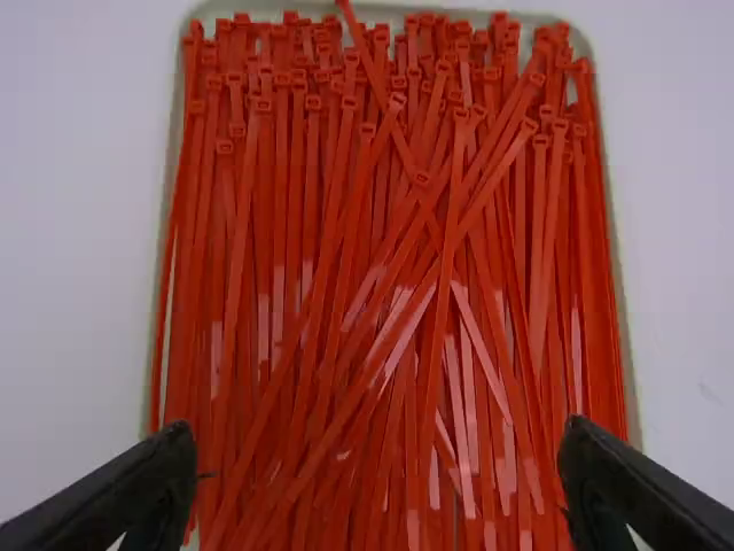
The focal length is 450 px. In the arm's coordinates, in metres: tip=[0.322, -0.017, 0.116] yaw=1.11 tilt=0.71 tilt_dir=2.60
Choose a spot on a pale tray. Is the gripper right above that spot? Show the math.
Pale tray: pixel (633, 404)
Spot straight below the gripper: (359, 415)
Offset right in the image ≈ 0.153 m
Offset up in the image ≈ 0.004 m
Image right, in the arm's axes = (cos(yaw), sin(yaw)) = (cos(1.11), sin(1.11)) = (0.445, 0.896)
Image up, in the arm's axes = (-sin(yaw), cos(yaw)) = (-0.896, 0.445)
Move = offset right × image right + offset up × image up = 0.153 × (0.445, 0.896) + 0.004 × (-0.896, 0.445) = (0.065, 0.139) m
New position = tip + move = (0.322, -0.017) + (0.065, 0.139) = (0.387, 0.122) m
Length of the move = √(0.065² + 0.139²) = 0.153 m
Lined up (within 0.02 m)? 0.153 ≥ 0.02, so no
